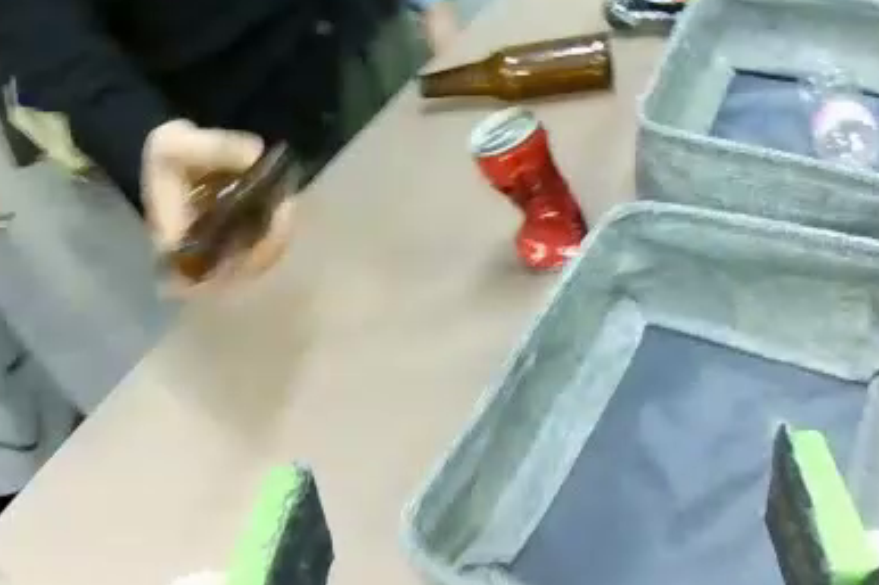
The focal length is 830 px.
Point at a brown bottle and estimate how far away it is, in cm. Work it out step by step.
Pixel: (563, 67)
Endpoints: (419, 85), (609, 60)
Span in pixels = √((609 − 419)² + (85 − 60)²) = 192 px
Physical span ≈ 18.8 cm
Distance = focal length × physical span ÷ span in pixels = 830 × 18.8 ÷ 192 = 81.3 cm
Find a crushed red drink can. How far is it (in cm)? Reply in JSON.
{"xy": [506, 142], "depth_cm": 53.9}
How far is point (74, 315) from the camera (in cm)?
206.6
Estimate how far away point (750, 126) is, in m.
0.662
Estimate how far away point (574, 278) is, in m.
0.482
